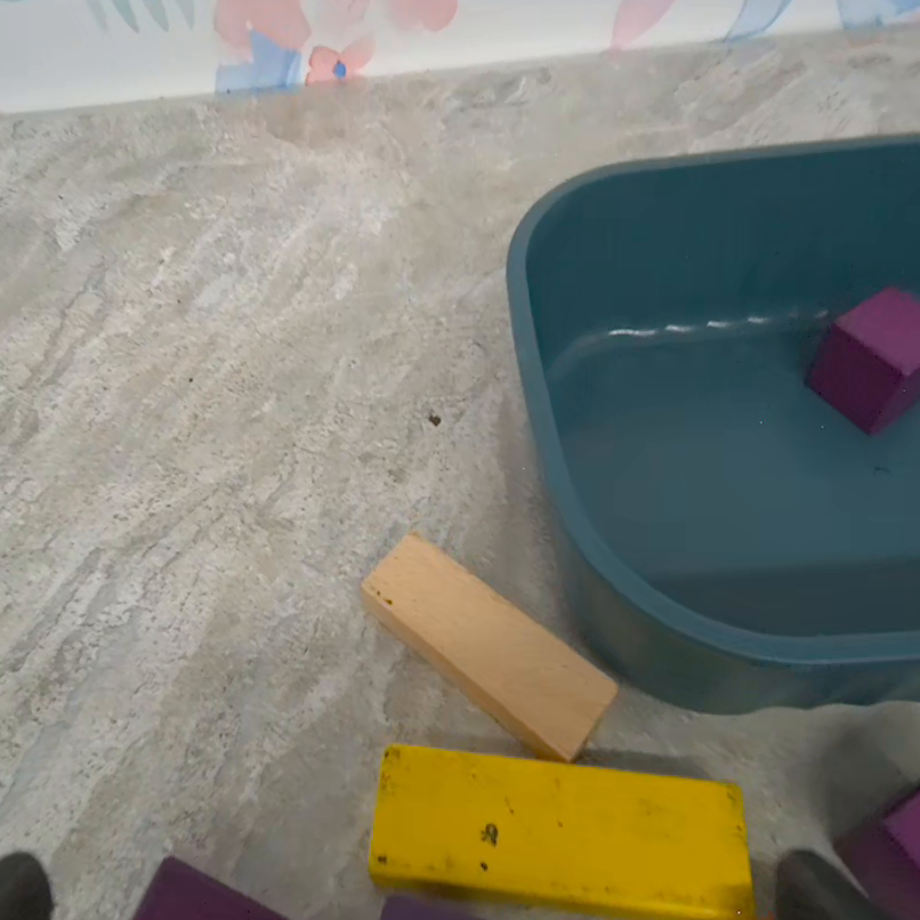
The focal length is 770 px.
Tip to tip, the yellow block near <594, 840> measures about 88 millimetres.
